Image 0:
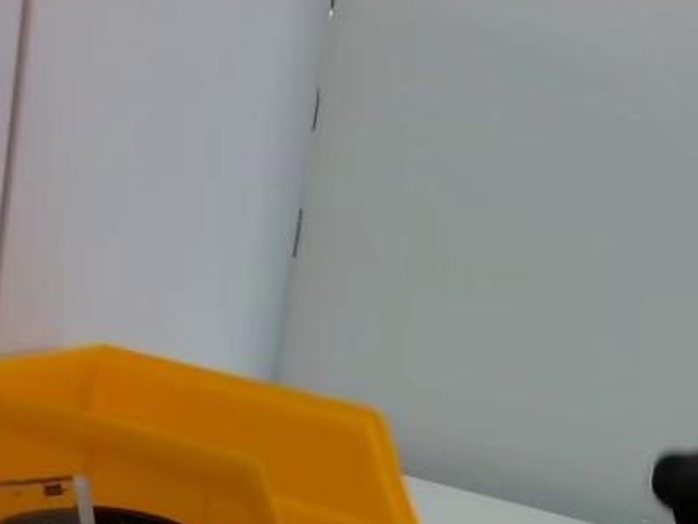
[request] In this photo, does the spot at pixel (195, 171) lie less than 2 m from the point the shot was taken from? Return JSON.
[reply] {"answer": true}
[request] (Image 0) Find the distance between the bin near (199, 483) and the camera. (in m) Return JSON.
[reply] {"answer_m": 0.472}
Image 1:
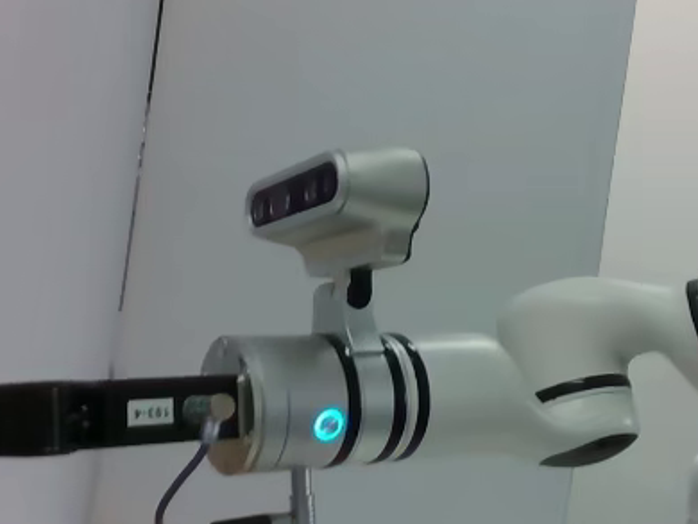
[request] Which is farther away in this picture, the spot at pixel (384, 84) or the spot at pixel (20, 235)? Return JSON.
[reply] {"answer": "spot at pixel (384, 84)"}
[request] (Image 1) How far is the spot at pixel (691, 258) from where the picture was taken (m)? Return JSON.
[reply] {"answer_m": 2.525}
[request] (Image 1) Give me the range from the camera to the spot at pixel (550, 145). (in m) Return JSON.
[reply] {"answer_m": 0.875}
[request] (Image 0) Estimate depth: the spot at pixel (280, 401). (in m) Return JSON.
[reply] {"answer_m": 0.595}
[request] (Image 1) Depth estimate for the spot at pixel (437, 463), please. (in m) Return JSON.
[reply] {"answer_m": 0.869}
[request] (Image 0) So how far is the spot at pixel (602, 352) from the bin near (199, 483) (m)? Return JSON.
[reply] {"answer_m": 0.482}
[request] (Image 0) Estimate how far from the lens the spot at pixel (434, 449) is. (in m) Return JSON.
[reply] {"answer_m": 0.925}
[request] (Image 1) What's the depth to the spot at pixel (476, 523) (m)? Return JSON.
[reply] {"answer_m": 0.858}
